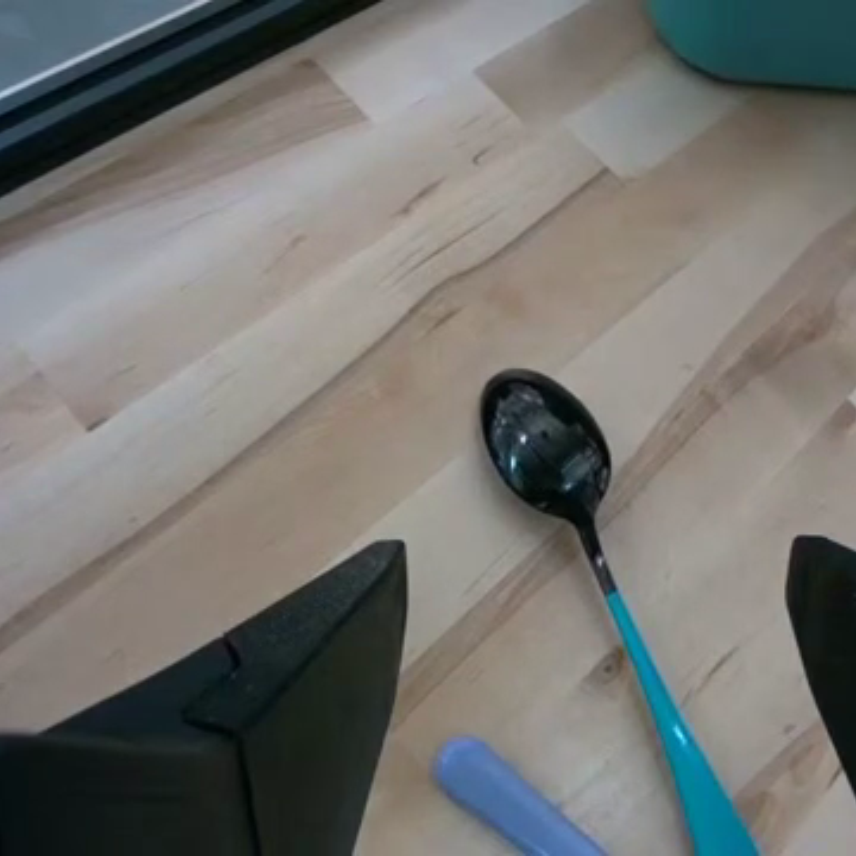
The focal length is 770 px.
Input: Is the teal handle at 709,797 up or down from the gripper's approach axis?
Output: down
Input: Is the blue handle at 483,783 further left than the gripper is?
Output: yes
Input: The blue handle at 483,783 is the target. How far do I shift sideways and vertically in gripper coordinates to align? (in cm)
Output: 2.5 cm left and 13.1 cm down
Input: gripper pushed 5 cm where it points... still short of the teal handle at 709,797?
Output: yes
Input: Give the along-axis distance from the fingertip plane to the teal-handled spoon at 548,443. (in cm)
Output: 16.4 cm
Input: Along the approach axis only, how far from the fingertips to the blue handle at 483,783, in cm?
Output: 9.4 cm
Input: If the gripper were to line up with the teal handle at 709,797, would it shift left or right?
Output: right
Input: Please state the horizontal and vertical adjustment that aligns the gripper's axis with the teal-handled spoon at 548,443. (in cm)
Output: 0.4 cm left and 4.2 cm down
